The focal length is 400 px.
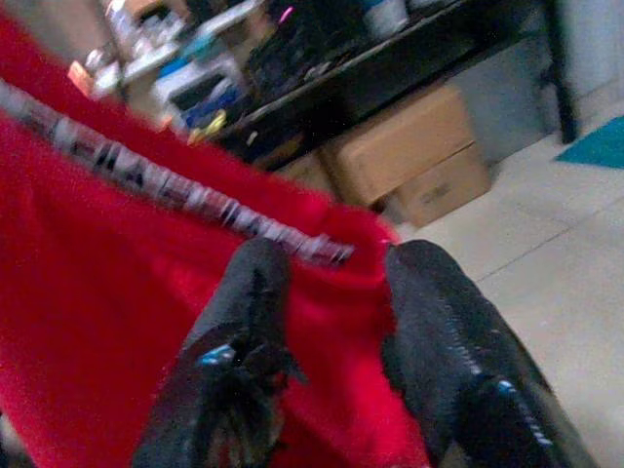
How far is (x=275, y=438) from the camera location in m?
0.066

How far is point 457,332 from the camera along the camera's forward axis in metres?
0.061

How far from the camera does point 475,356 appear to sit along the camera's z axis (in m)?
0.058

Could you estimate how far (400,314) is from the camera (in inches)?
3.15

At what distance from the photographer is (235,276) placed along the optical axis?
7.7 centimetres

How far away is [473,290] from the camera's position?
0.072 metres

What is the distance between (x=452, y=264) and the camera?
3.16 inches

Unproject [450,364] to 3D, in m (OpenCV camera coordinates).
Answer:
(0.021, 0.021, 0.060)

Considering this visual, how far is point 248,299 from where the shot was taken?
0.238 feet

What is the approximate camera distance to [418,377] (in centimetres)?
7.0
